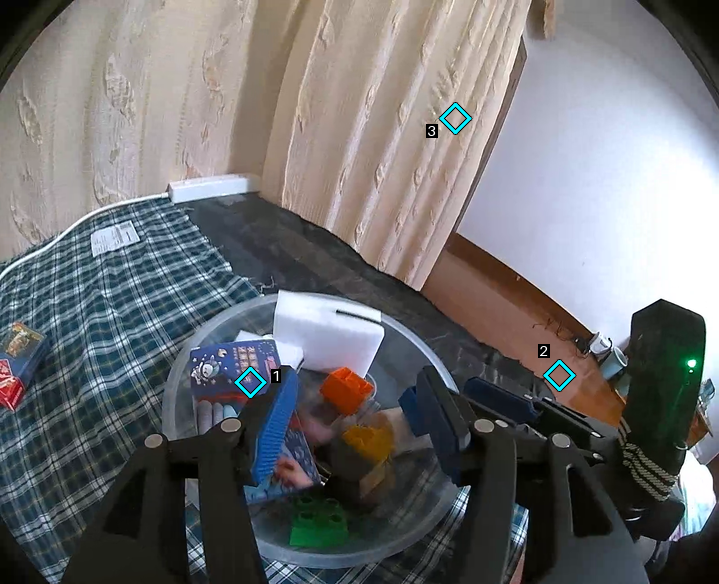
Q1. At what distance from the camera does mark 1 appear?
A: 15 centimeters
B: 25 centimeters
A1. A

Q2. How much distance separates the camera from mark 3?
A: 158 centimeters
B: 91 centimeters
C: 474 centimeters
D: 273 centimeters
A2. B

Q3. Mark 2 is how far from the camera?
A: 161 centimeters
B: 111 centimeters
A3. A

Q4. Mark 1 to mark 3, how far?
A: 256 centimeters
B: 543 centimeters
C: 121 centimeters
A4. C

